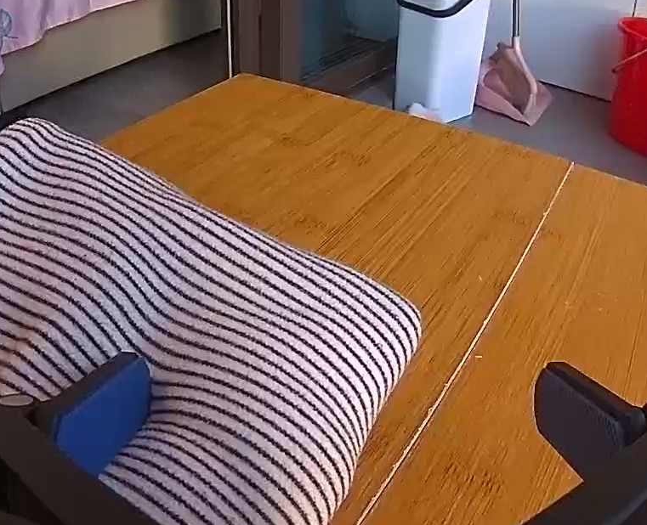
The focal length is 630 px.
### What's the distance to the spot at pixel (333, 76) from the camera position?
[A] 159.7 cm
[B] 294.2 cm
A

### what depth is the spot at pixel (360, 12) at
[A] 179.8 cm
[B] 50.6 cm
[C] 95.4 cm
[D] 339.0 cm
A

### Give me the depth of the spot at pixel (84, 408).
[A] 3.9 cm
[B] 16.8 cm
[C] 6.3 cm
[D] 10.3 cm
D

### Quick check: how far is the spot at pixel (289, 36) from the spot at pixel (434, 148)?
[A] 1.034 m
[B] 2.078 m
A

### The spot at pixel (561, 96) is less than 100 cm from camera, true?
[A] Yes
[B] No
B

